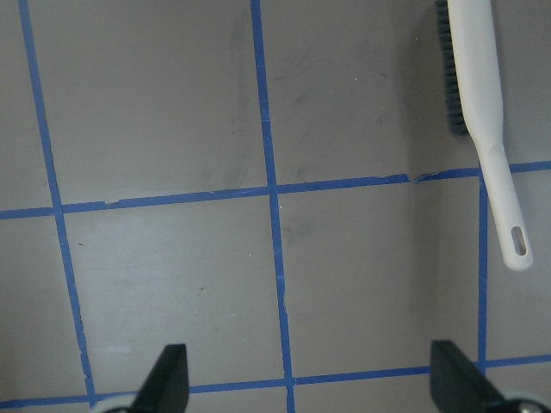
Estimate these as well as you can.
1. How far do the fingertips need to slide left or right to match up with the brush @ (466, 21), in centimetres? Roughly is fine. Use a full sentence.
To line the gripper up with the brush @ (466, 21), it needs to move 16 cm to the right.
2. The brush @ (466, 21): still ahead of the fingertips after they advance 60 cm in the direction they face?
No.
